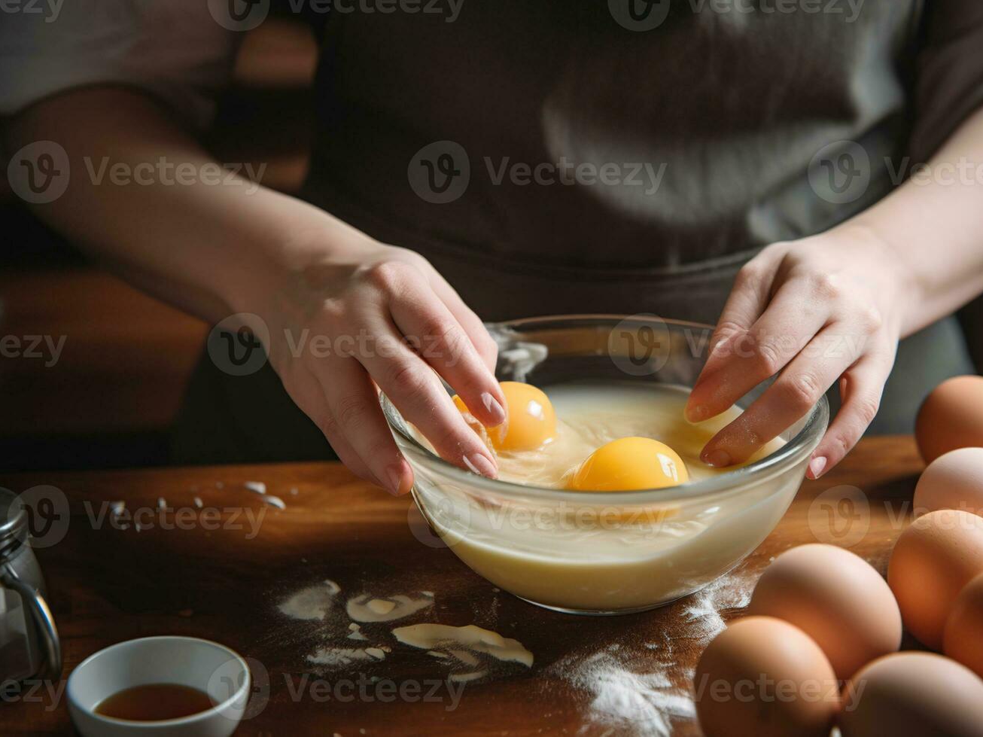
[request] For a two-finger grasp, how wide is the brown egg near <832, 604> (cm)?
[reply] approximately 3.6 cm
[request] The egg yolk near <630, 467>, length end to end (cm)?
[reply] approximately 4.8 cm
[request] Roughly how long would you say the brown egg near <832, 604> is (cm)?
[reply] approximately 5.8 cm
